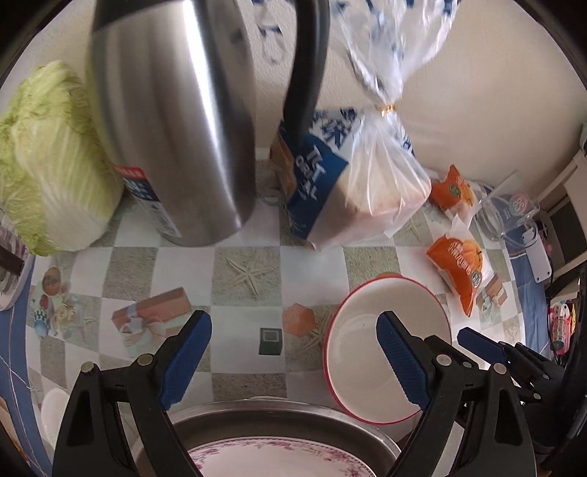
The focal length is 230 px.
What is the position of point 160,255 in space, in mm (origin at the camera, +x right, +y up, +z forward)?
(-137, -4, 206)

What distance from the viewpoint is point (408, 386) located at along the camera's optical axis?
6.7cm

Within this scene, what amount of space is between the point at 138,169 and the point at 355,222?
0.15m

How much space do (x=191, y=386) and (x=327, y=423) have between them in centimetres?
11.9

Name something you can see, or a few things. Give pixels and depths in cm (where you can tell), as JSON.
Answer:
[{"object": "steel basin", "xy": [279, 415], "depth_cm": 12.1}, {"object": "bagged loaf", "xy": [352, 176], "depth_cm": 13.6}, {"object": "floral plate", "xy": [275, 459]}, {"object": "cabbage", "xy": [48, 165]}, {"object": "steel thermos", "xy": [172, 121], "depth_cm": 9.9}]

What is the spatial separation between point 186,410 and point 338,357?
0.451ft

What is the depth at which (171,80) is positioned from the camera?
0.08 meters

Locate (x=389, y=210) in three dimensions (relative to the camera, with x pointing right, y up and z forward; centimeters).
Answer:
(6.7, 2.9, 14.5)

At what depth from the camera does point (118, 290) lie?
18.2 centimetres

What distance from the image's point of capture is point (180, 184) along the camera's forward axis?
136mm

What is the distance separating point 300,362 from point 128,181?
20.2 centimetres

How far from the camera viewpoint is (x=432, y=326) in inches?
6.13

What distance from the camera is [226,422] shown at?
11.4 centimetres

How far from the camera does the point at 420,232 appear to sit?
25.6 cm

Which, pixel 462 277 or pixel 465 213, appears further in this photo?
pixel 465 213

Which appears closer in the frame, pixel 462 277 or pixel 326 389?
pixel 326 389

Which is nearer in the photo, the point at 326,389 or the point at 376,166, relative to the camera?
the point at 376,166

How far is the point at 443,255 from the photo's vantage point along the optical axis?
0.21 meters
